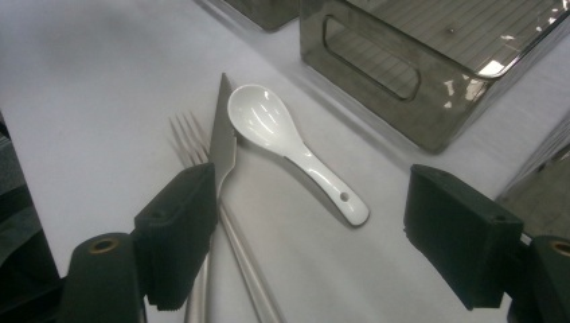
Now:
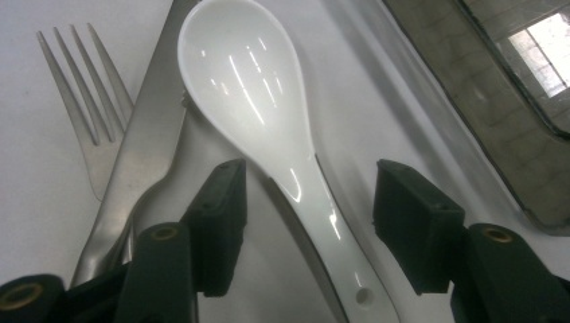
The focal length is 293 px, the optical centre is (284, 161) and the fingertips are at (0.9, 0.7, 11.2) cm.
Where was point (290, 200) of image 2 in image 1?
[296, 163]
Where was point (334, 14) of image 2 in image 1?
[297, 84]
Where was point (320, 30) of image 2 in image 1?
[292, 92]
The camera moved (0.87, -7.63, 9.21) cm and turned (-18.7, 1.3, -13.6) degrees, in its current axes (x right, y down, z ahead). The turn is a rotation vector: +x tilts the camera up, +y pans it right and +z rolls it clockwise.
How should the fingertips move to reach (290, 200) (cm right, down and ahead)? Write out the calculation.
In image 1: (296, 163)
Lens distortion: small
Without the rotation = (296, 163) rotated by (18.7, -1.3, 13.6) degrees = (301, 67)
Parallax in y = 67 - 200 = -133 px
Pixels from centre = 67 - 161 = -94 px
Depth = (focal length × move down - pixels from centre × move ahead) / parallax = (293 × (-7.63) - (-94) × 9.21) / (-133) = (-2235.59 - (-865.74)) / (-133) = -1369.85 / (-133) = 10.3 cm
Right of the camera = (x - centre x) × depth / focal length = (290 - 284) × 10.3 / 293 = 0.2 cm
Down from the camera = (y - centre y) × depth / focal length = (200 - 161) × 10.3 / 293 = 1.4 cm
From the fingertips = (right, down, depth) - fingertips = (0.2, 1.4, 10.3) - (0.9, 0.7, 11.2) = (-0.7, 0.7, -0.9) cm
Between the fingers? yes
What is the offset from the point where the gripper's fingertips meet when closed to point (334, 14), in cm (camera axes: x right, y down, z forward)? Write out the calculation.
In image 1: (297, 84)
Lens distortion: small
Without the rotation = (297, 84) rotated by (18.7, -1.3, 13.6) degrees = (325, -25)
Parallax in y = -25 - 14 = -39 px
Pixels from centre = -25 - 161 = -186 px
Depth = (focal length × move down - pixels from centre × move ahead) / parallax = (293 × (-7.63) - (-186) × 9.21) / (-39) = (-2235.59 - (-1713.06)) / (-39) = -522.53 / (-39) = 13.4 cm
Right of the camera = (x - centre x) × depth / focal length = (334 - 284) × 13.4 / 293 = 2.3 cm
Down from the camera = (y - centre y) × depth / focal length = (14 - 161) × 13.4 / 293 = -6.7 cm
From the fingertips = (right, down, depth) - fingertips = (2.3, -6.7, 13.4) - (0.9, 0.7, 11.2) = (1.4, -7.4, 2.2) cm
Between the fingers? no
